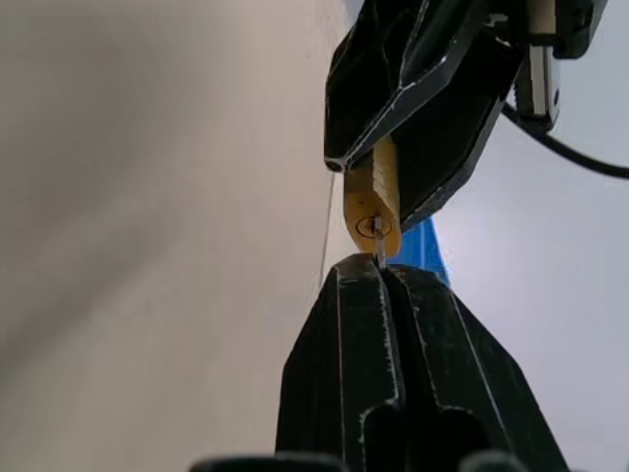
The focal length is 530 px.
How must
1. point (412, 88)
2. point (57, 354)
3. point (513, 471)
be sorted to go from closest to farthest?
point (513, 471)
point (412, 88)
point (57, 354)

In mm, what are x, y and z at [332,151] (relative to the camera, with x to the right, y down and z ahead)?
(3, -16, 98)

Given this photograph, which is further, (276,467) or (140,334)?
(140,334)

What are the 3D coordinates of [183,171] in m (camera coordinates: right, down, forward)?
(-0.058, -0.029, 0.236)

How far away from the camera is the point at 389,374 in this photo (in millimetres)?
61

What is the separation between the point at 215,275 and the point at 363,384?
0.651 ft

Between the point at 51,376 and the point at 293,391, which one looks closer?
the point at 293,391

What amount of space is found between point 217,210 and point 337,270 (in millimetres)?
178

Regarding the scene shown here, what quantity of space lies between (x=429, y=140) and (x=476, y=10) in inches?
1.34

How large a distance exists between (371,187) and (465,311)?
4.0cm

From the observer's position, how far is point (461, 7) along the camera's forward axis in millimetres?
104

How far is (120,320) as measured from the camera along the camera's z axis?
0.631 ft

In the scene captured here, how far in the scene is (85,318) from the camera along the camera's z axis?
178 millimetres

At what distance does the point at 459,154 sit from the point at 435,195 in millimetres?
12

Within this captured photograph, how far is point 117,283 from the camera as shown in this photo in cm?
19.3

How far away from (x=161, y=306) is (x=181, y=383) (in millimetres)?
34

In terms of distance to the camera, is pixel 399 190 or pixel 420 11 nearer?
pixel 420 11

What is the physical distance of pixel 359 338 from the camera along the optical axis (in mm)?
66

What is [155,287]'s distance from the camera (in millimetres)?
211

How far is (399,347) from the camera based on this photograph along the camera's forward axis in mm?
70

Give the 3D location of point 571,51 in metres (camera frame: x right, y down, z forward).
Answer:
(0.065, -0.047, 0.130)

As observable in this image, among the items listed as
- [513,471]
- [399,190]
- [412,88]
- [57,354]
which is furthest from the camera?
[57,354]

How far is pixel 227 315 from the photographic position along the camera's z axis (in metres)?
0.26
